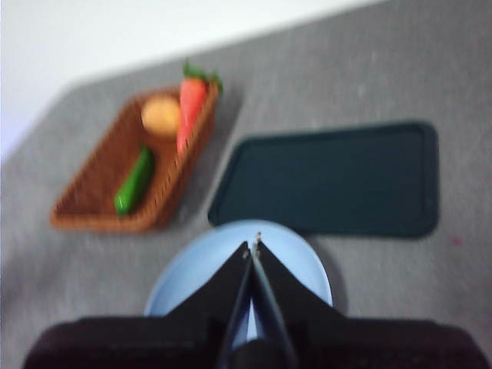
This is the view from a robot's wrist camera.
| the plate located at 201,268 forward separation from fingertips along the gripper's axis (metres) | 0.246 |
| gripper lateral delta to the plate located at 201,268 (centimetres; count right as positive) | -6.1 |
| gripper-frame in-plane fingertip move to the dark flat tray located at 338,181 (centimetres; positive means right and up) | [+10.4, -7.7] |
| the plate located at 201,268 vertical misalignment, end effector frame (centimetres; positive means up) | -17.3 |
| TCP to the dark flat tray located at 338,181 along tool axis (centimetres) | 28.7 |
